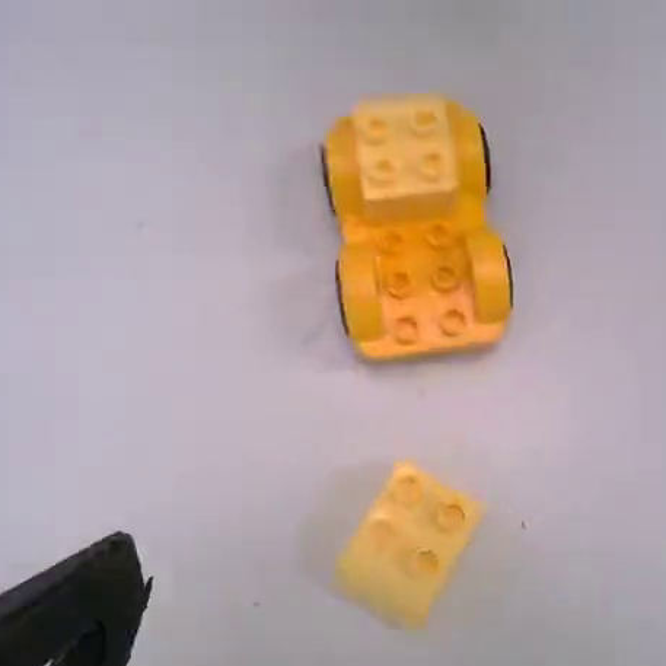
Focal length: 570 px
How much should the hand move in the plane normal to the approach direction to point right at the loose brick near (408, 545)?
Move the gripper 0.3 cm to the left and 6.1 cm down.
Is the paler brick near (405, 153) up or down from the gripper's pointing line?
In gripper coordinates, pointing straight at the paler brick near (405, 153) requires the gripper to move up.
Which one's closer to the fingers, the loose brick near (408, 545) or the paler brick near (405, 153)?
I'd say the loose brick.
